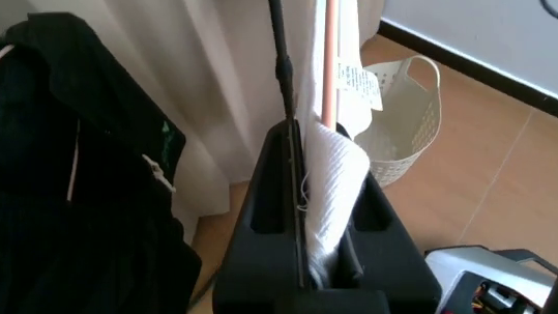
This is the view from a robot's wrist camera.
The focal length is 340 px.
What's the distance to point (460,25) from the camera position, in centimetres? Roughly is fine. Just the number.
133
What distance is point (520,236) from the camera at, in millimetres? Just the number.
1155
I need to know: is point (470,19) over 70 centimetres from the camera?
Yes
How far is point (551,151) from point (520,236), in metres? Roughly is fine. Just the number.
0.39
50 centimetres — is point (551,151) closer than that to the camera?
No
